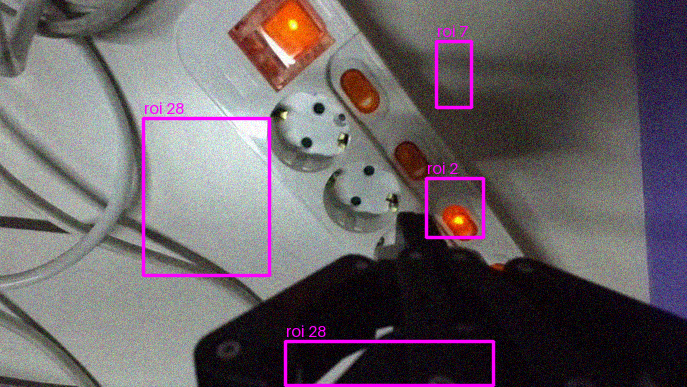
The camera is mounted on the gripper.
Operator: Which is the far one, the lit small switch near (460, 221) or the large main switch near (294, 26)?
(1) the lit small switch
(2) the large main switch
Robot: 1
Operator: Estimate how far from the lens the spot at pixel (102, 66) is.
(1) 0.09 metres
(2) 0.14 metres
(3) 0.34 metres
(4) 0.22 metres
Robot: 4
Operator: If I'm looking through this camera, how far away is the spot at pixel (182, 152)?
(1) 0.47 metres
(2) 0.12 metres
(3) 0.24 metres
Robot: 3
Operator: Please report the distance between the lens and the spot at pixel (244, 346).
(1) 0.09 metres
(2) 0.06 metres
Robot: 1
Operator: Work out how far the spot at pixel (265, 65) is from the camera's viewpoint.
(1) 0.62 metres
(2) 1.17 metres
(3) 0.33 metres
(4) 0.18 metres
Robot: 4
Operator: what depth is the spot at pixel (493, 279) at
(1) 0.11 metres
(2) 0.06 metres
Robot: 1
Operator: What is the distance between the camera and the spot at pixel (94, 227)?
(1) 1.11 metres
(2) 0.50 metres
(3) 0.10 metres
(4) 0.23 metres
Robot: 4
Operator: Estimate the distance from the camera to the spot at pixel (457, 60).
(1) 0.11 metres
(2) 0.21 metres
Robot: 2
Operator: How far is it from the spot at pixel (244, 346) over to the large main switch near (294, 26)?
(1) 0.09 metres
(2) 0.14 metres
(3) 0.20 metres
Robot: 2
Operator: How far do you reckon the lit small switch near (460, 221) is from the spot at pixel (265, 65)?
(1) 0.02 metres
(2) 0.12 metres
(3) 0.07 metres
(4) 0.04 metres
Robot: 2
